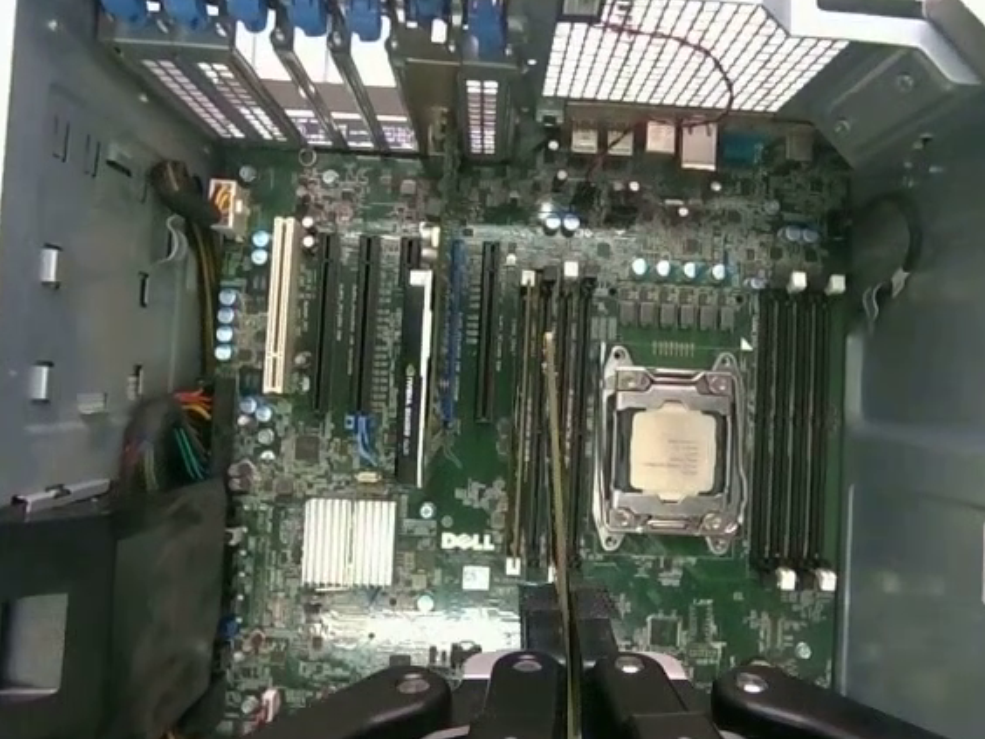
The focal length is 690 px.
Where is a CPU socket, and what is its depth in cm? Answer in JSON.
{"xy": [675, 451], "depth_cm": 34.6}
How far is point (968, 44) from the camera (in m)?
0.22
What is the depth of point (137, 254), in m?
0.28
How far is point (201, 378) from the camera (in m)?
0.33
